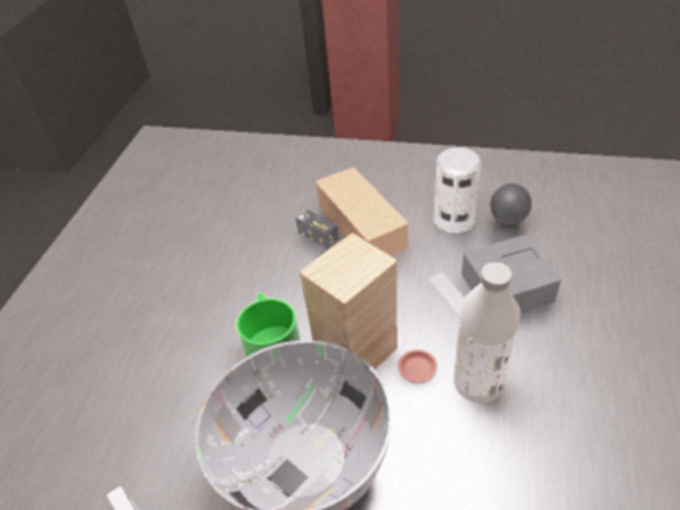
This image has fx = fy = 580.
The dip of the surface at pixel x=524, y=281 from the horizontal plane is 1 deg.
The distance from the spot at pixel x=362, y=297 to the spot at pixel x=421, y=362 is 167 mm.
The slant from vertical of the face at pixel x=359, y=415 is 45 deg.
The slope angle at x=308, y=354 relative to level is 83 deg.
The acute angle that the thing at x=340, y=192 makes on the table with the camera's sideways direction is 62 deg.
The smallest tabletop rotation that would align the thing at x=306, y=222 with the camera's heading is 45 deg.
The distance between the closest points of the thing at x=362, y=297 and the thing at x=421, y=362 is 15 mm.
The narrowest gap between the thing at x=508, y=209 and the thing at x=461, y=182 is 23 mm.
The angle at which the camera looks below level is 44 deg.
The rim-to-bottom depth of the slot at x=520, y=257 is 3 mm.
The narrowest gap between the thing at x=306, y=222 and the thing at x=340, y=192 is 11 mm.
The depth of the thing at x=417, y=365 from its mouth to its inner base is 8 mm.
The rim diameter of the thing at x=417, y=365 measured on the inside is 42 mm.
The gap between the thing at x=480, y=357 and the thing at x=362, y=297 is 82 mm.
